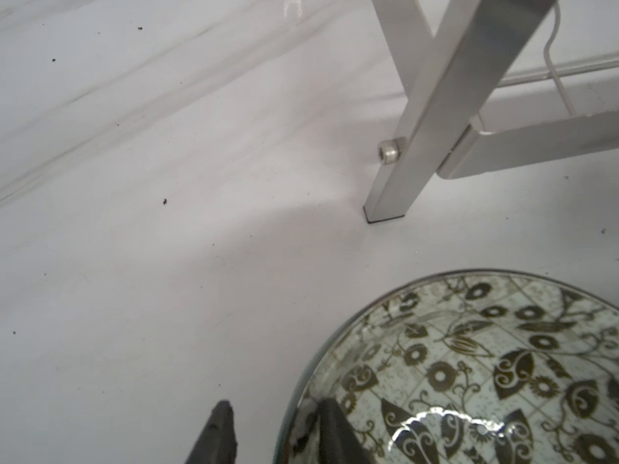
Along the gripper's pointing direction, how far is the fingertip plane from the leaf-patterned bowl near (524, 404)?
0.5 in

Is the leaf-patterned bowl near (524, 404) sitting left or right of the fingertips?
right

